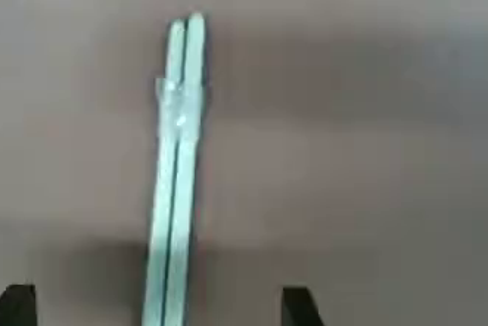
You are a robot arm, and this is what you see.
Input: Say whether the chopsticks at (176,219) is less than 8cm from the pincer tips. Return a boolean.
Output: true
